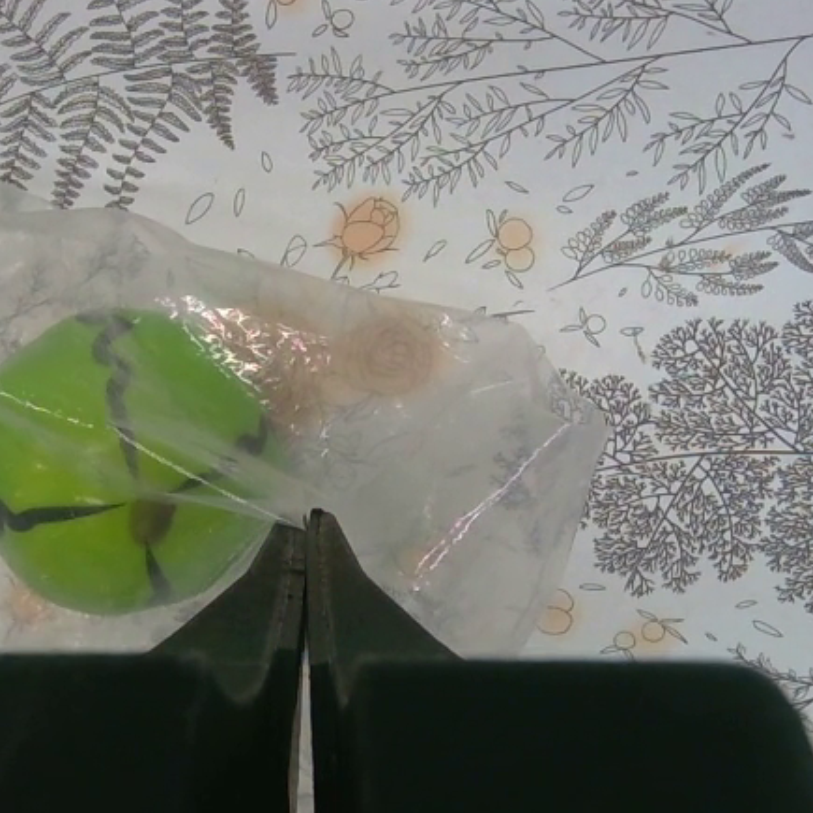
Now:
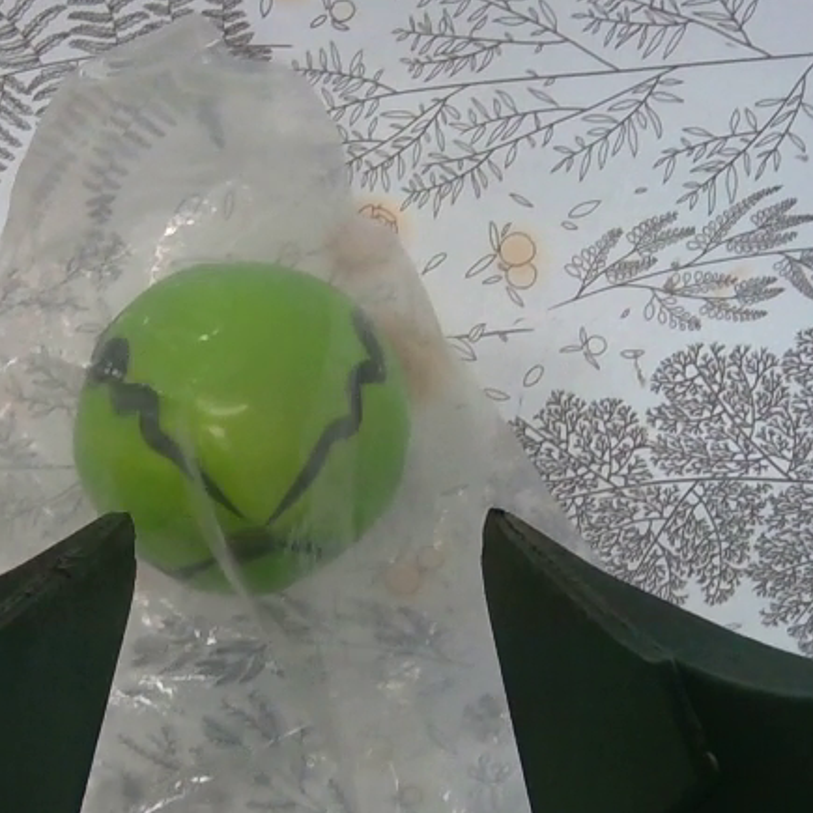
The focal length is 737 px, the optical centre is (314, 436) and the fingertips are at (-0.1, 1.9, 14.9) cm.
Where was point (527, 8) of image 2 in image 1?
[516, 9]
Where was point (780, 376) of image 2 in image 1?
[780, 349]
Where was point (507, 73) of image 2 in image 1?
[498, 69]
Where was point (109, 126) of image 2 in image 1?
[127, 134]
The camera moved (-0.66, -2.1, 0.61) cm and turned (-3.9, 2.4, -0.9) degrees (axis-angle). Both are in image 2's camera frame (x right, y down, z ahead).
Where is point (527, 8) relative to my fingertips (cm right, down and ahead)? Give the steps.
Match in image 1: (516, 9)
Lens distortion: small
Without the rotation = (516, 9) rotated by (3.9, -2.4, 0.9) degrees = (498, -52)
Shift in y = -52 - 8 = -60 px
Pixels from centre = -52 - 436 = -488 px
Depth = (focal length · move down - pixels from centre · move ahead) / shift = (737 · (-2.1) - (-488) · 0.61) / (-60) = (-1547.7 - (-297.68)) / (-60) = -1250.02 / (-60) = 20.8 cm
Right of the camera = (x - centre x) · depth / focal length = (527 - 314) · 20.8 / 737 = 6.0 cm
Down from the camera = (y - centre y) · depth / focal length = (8 - 436) · 20.8 / 737 = -12.1 cm
From the fingertips = (right, down, depth) - fingertips = (6.0, -12.1, 20.8) - (-0.1, 1.9, 14.9) = (6.1, -14.0, 5.9) cm
Between the fingers? no
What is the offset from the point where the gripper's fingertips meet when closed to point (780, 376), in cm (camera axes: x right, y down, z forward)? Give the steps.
Match in image 1: (780, 349)
Lens distortion: small
Without the rotation = (780, 349) rotated by (3.9, -2.4, 0.9) degrees = (744, 308)
Shift in y = 308 - 376 = -68 px
Pixels from centre = 308 - 436 = -128 px
Depth = (focal length · move down - pixels from centre · move ahead) / shift = (737 · (-2.1) - (-128) · 0.61) / (-68) = (-1547.7 - (-78.08)) / (-68) = -1469.62 / (-68) = 21.6 cm
Right of the camera = (x - centre x) · depth / focal length = (780 - 314) · 21.6 / 737 = 13.7 cm
Down from the camera = (y - centre y) · depth / focal length = (376 - 436) · 21.6 / 737 = -1.8 cm
From the fingertips = (right, down, depth) - fingertips = (13.7, -1.8, 21.6) - (-0.1, 1.9, 14.9) = (13.8, -3.7, 6.7) cm
Between the fingers? no
